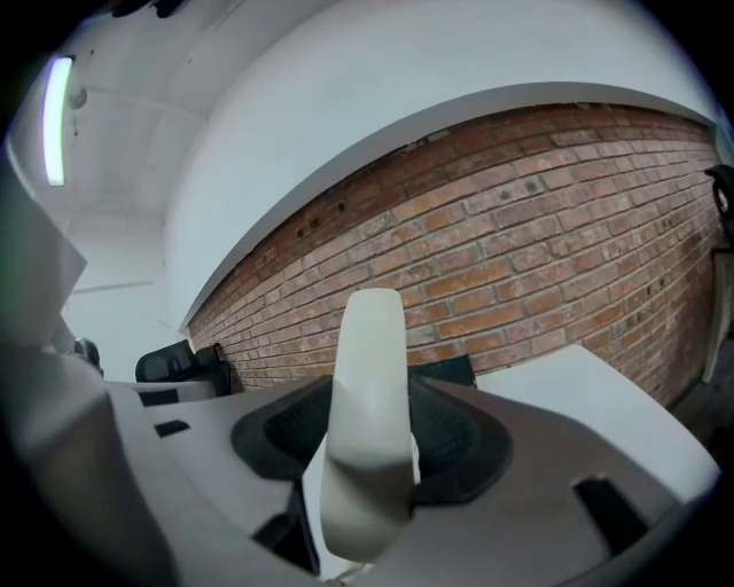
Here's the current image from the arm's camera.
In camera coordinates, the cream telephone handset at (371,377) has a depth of 9.4 centimeters.
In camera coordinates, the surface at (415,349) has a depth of 49.2 centimeters.
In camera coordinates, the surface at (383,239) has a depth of 49.5 centimeters.
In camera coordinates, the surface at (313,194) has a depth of 49.7 centimeters.
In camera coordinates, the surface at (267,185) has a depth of 46.7 centimeters.
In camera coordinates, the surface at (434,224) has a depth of 43.6 centimeters.
